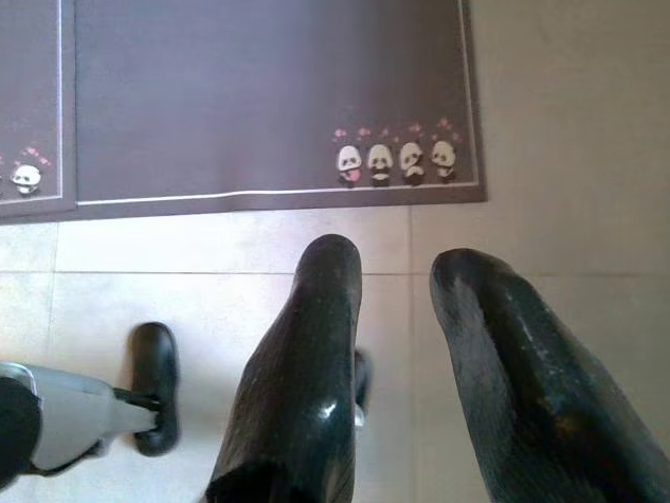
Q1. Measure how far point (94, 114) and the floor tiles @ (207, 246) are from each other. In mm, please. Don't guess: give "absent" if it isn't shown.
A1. 268 millimetres

